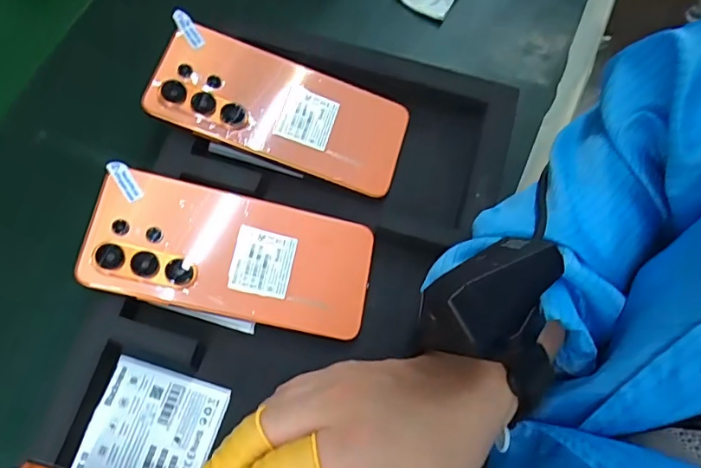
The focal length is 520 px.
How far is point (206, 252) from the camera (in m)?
0.320
